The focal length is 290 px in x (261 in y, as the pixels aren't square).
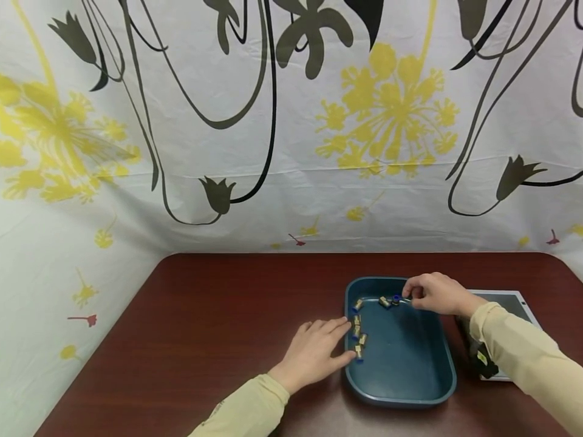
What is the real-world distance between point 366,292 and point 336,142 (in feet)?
1.100

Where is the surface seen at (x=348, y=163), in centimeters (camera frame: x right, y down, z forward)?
(10.8, -11.6, 53.5)

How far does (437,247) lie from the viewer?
67.4cm

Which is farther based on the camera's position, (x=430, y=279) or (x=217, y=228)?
(x=217, y=228)

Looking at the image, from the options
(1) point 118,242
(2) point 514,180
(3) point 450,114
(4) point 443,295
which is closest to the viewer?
(4) point 443,295

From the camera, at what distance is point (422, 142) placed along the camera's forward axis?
0.490m

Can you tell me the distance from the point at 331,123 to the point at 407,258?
0.440 meters

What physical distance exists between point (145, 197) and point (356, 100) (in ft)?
1.545

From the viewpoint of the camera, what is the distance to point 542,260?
660 millimetres

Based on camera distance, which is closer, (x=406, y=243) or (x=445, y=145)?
(x=445, y=145)

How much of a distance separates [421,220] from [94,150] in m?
0.662

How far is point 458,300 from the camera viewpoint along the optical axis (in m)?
0.400

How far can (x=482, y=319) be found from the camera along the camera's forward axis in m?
0.356

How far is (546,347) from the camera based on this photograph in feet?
0.980

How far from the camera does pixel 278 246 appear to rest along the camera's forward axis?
2.414 feet

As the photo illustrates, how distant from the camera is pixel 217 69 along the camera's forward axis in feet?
1.443

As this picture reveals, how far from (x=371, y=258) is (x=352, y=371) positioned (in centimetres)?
32.2

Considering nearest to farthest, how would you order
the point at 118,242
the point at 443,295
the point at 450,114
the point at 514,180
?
1. the point at 443,295
2. the point at 450,114
3. the point at 514,180
4. the point at 118,242

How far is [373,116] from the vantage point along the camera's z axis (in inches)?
18.45

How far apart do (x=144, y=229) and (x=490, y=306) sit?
0.693 metres

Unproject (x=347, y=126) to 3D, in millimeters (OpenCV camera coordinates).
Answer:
(96, -176, 489)

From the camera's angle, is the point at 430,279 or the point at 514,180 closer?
the point at 430,279

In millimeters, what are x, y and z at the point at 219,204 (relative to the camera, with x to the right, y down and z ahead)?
(-148, -32, 621)
